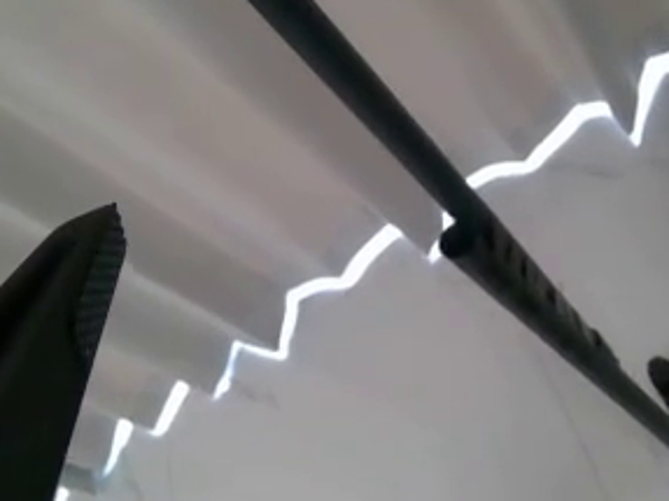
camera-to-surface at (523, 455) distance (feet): 3.6
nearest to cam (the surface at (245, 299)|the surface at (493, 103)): surface at (493, 103)
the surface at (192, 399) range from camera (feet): 5.0
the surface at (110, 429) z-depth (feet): 5.0
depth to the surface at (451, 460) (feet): 3.8
